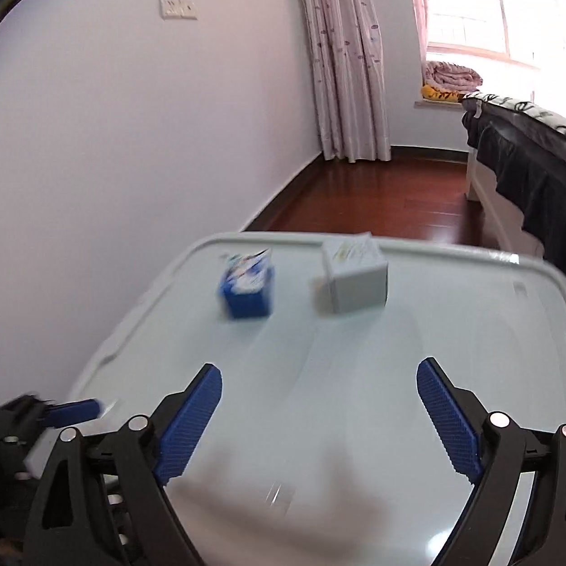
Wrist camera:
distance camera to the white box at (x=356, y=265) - 27.8 cm.
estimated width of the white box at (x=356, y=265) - 6.4 cm.
